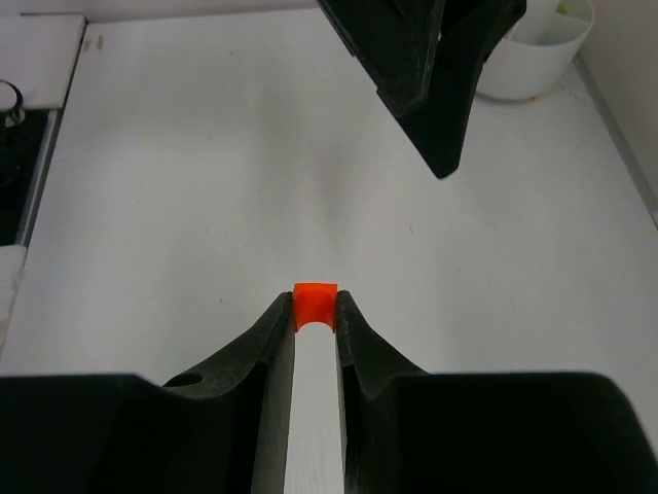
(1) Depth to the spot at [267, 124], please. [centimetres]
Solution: Maybe 51.6 cm.
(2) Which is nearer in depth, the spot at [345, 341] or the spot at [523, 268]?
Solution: The spot at [345, 341] is closer to the camera.
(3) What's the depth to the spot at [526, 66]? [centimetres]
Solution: 46.5 cm from the camera.
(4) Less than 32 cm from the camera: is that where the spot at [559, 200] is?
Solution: No.
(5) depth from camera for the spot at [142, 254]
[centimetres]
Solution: Approximately 43.8 cm.
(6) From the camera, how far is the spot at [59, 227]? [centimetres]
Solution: I'd say 45.4 cm.
